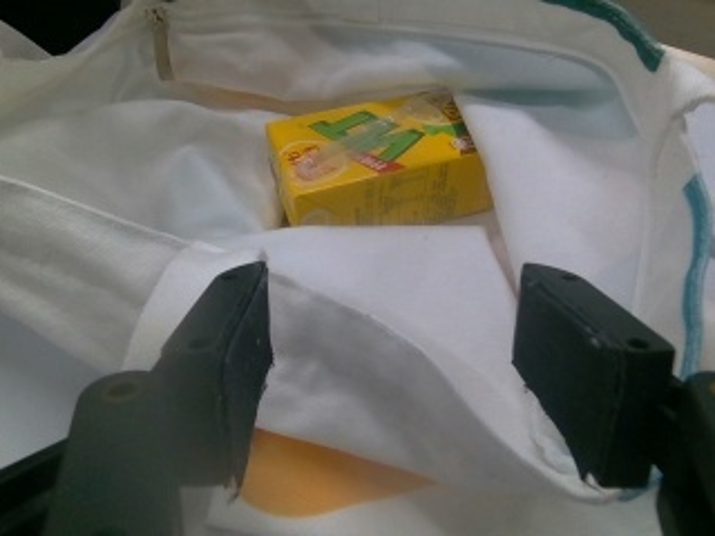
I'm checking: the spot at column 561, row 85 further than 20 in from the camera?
no
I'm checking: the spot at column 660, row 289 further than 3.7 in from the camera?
yes
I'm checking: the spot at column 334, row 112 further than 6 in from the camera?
yes
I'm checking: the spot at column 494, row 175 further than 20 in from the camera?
no
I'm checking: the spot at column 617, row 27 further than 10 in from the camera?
no
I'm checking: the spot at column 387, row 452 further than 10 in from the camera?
no
